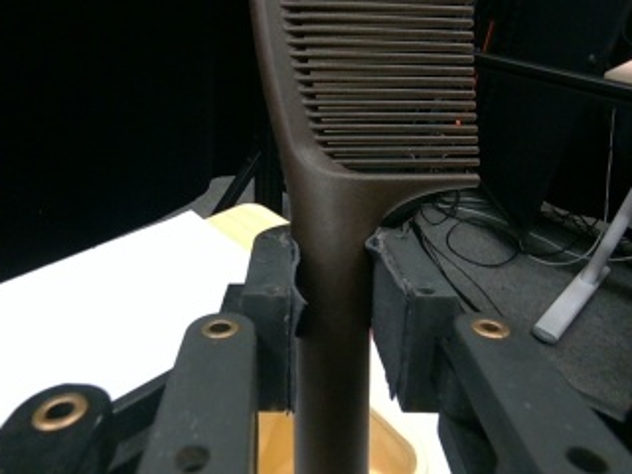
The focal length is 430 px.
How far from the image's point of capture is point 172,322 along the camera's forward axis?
1.209ft

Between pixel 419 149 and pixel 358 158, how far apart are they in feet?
0.047

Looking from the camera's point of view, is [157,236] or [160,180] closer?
[157,236]

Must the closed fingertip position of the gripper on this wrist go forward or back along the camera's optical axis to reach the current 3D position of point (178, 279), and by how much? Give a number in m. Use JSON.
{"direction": "forward", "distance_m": 0.303}

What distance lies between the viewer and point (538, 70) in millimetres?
840

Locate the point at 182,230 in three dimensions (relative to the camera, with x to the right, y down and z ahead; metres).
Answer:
(-0.152, -0.008, 0.483)

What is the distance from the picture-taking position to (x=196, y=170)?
1.084 metres

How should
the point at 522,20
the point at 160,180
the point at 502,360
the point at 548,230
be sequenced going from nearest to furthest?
the point at 502,360, the point at 160,180, the point at 522,20, the point at 548,230

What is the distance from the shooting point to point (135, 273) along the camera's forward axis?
417mm

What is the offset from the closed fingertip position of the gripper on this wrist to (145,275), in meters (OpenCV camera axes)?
(-0.172, 0.032, 0.302)

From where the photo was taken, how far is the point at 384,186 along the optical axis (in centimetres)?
9.6

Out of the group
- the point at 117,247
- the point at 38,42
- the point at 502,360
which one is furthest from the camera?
the point at 38,42

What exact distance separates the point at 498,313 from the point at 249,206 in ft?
3.667

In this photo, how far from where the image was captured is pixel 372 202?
96 millimetres

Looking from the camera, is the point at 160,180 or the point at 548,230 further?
the point at 548,230

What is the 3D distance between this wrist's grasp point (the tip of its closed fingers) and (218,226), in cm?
42.7

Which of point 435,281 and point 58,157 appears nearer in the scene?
point 435,281

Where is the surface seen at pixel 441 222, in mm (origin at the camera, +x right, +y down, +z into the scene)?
(529, -63, 1848)

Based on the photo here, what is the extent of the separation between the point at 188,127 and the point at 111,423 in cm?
103.3

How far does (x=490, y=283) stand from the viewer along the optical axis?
153.6cm

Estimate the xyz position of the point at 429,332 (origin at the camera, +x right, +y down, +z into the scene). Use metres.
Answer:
(0.020, 0.017, 0.076)

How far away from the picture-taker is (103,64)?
2.624ft

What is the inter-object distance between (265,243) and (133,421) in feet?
0.147

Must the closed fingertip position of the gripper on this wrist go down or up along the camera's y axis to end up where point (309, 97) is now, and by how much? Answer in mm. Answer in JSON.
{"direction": "up", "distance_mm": 37}

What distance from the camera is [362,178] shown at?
3.74 inches

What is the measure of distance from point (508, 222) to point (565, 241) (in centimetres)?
29.6

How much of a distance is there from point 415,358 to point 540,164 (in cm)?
160.2
